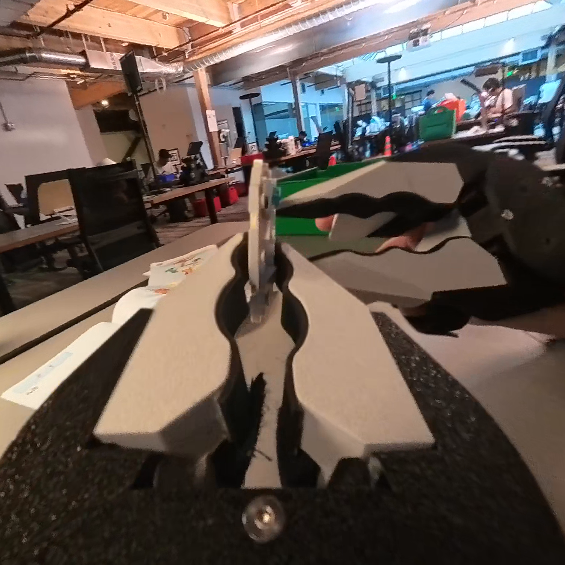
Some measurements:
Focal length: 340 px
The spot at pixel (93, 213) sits 1.95 m from the camera.
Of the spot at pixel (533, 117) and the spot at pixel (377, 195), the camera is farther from the spot at pixel (533, 117).
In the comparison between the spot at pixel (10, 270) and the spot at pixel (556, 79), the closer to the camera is the spot at pixel (10, 270).
